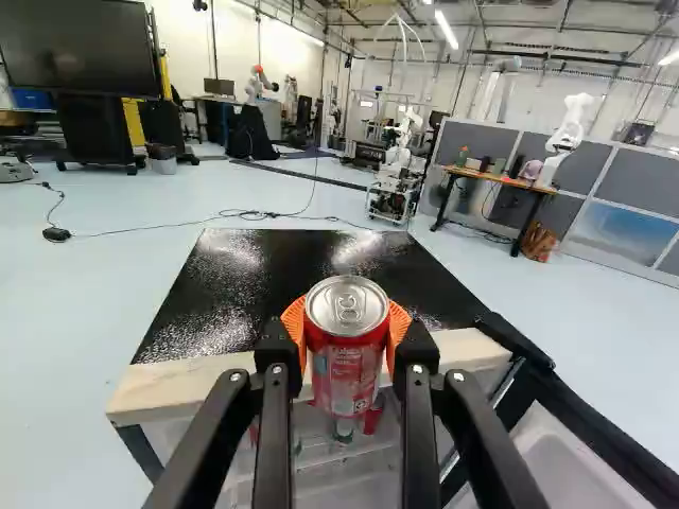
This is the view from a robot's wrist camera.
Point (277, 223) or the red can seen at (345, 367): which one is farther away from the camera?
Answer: point (277, 223)
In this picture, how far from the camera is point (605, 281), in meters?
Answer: 2.51 m
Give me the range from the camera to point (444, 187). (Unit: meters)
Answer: 3.34 m
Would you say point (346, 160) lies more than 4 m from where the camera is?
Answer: yes
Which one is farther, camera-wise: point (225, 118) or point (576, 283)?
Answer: point (225, 118)
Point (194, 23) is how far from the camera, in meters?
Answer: 4.92 m
